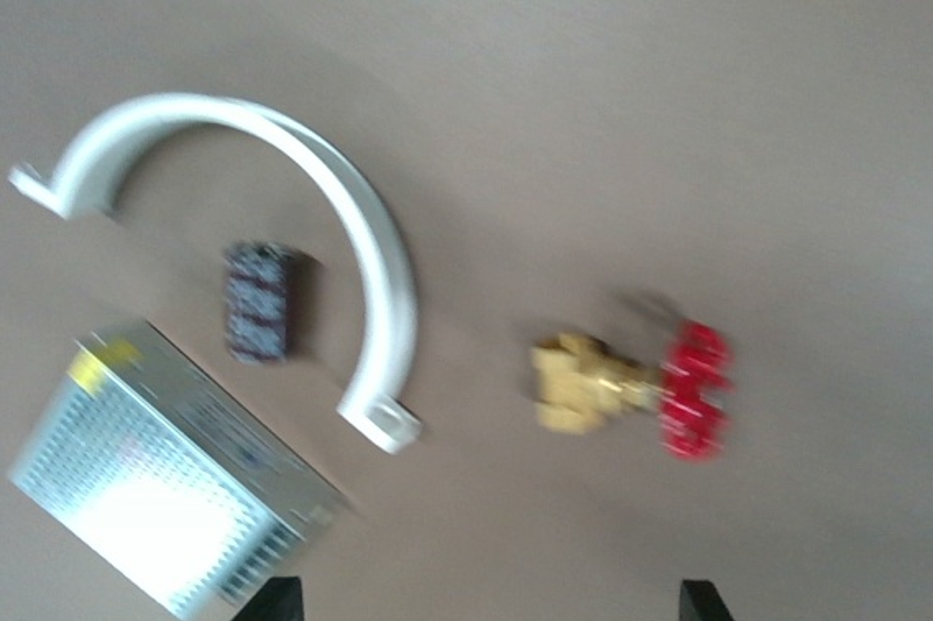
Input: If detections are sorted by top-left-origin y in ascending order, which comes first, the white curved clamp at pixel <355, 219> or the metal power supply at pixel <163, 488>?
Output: The white curved clamp
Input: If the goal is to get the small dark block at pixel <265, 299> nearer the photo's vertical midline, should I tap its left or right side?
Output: Left
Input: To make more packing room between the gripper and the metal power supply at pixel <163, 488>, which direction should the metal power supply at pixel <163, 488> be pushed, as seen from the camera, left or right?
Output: Left
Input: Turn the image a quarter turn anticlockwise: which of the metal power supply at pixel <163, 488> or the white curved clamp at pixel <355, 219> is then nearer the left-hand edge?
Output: The white curved clamp
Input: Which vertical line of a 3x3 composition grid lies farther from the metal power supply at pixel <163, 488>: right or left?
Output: Right
